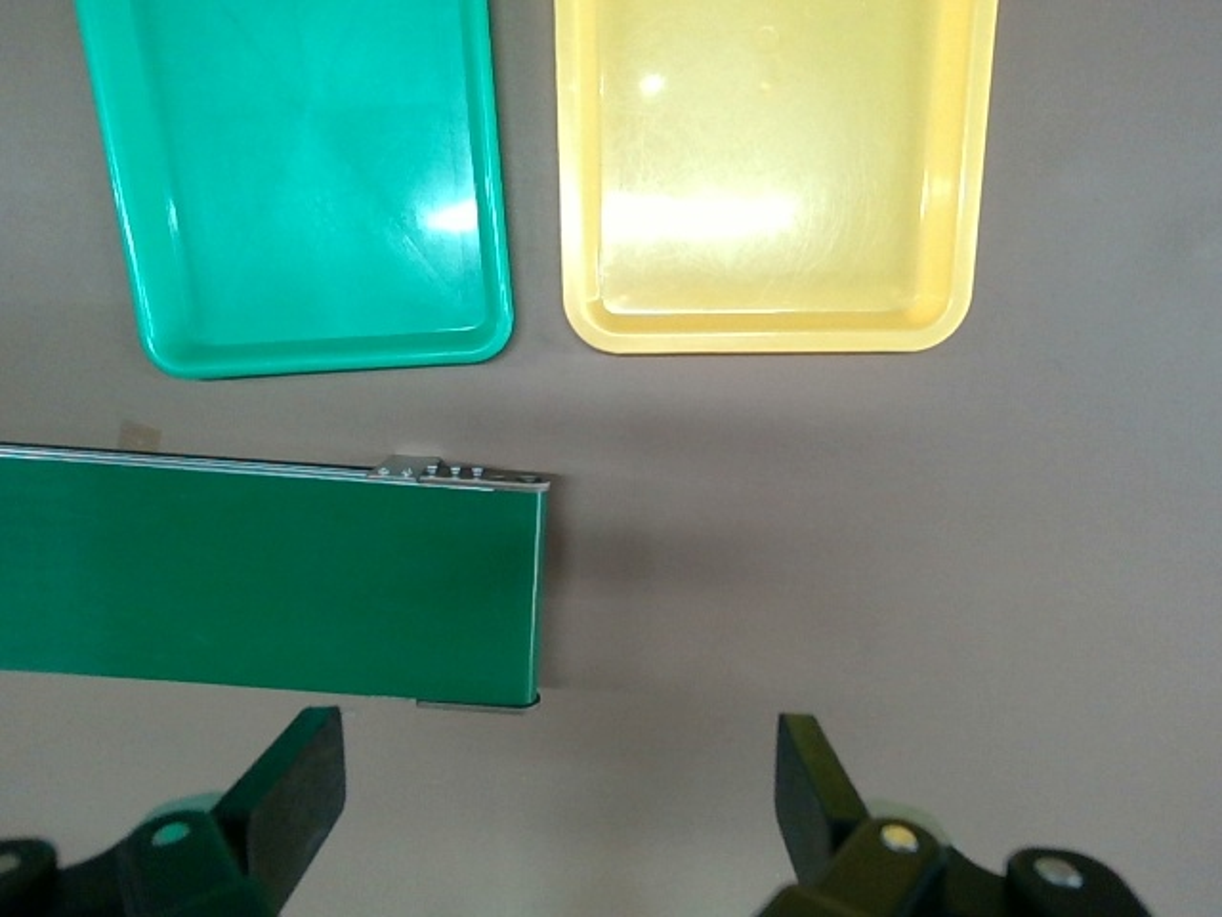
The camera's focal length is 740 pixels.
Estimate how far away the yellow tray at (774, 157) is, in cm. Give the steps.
Real span ~ 26.5 cm
Edge pixels: (562, 176), (980, 176)
Span in pixels = 980 - 562 = 418 px
Distance = focal length * real span / span in pixels = 740 * 26.5 / 418 = 46.9 cm
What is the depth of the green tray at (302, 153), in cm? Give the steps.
Real span ~ 25.0 cm
Edge pixels: (114, 191), (499, 168)
Span in pixels = sqrt((499 - 114)**2 + (191 - 168)**2) = 386 px
Distance = focal length * real span / span in pixels = 740 * 25.0 / 386 = 47.9 cm
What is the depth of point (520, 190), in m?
0.492
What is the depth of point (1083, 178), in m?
0.482
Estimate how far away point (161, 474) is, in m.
0.465
